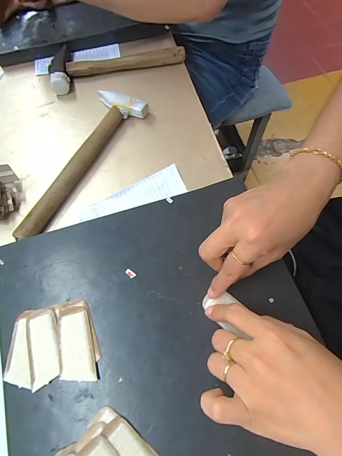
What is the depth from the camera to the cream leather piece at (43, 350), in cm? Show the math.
Opposite edges: (41, 309), (46, 384)
Actual span across the view ~ 7.4 cm
Span in pixels = sqrt((46 - 41)**2 + (384 - 309)**2) = 75 px
Focal length ~ 270 px
Distance = focal length * actual span / span in pixels = 270 * 7.4 / 75 = 26.6 cm
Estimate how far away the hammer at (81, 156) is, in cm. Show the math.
Opposite edges: (138, 99), (13, 236)
Actual span across the view ~ 25.5 cm
Span in pixels = sqrt((138 - 13)**2 + (236 - 99)**2) = 185 px
Distance = focal length * actual span / span in pixels = 270 * 25.5 / 185 = 37.2 cm
